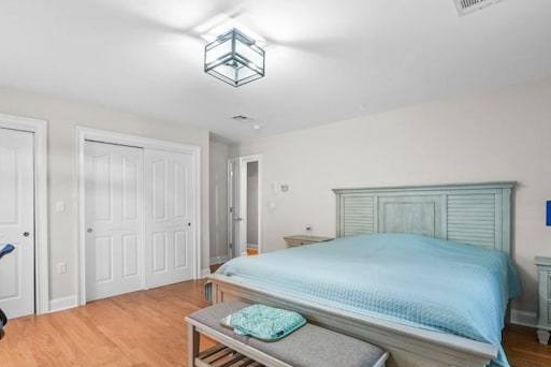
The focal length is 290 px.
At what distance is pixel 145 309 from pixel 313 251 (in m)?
2.01

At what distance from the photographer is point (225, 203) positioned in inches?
227

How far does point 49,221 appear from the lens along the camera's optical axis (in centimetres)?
326

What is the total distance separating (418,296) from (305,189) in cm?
307

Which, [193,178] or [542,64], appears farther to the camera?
[193,178]

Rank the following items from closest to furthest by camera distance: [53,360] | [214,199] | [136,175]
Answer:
[53,360] → [136,175] → [214,199]

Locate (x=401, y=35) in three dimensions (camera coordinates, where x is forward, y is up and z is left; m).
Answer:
(2.06, 1.03, -0.89)

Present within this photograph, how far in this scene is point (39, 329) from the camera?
2.74 meters

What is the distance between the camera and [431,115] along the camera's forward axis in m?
3.36

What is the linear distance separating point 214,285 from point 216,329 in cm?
78

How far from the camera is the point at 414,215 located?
334 centimetres

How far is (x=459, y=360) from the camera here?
4.30 feet

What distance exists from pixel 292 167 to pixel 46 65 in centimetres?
319

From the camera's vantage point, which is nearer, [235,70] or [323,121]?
[235,70]

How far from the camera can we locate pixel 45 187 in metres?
3.24

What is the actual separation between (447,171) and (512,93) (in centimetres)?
94

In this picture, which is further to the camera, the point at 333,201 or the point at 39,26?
the point at 333,201

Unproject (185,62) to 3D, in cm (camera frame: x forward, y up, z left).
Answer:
(250, 100, 75)

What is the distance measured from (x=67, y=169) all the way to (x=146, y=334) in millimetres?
2099

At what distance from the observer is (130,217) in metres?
3.93

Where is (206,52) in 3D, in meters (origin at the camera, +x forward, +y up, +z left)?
(2.21, 0.97, 0.50)

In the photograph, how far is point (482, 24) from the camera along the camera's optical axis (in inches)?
75.0

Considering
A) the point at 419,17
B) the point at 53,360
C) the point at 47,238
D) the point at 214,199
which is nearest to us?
the point at 419,17
